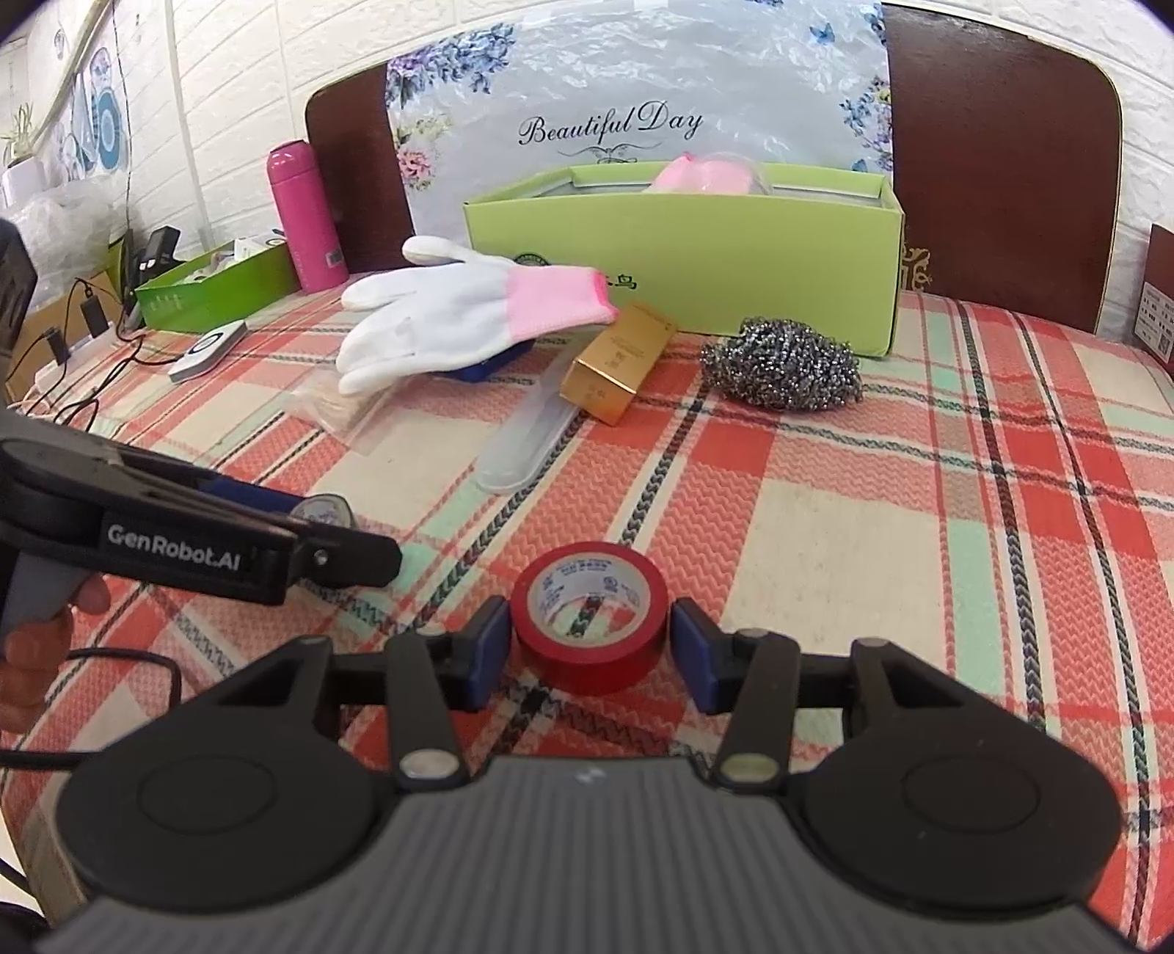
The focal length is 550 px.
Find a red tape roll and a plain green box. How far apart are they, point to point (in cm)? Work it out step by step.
Red tape roll: pixel (580, 664), depth: about 12.3 cm
Plain green box: pixel (813, 253), depth: about 25.9 cm
Offset across the image: about 20.5 cm
Depth offset = 25.9 - 12.3 = 13.6 cm
Total distance = sqrt(offset across the image^2 + depth offset^2) = sqrt(20.5^2 + 13.6^2) = 24.6 cm
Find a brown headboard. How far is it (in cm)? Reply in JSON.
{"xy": [980, 203], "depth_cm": 30.6}
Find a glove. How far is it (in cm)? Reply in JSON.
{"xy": [450, 316], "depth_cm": 27.7}
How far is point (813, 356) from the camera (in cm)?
23.5
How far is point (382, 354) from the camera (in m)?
0.282
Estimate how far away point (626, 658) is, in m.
0.126
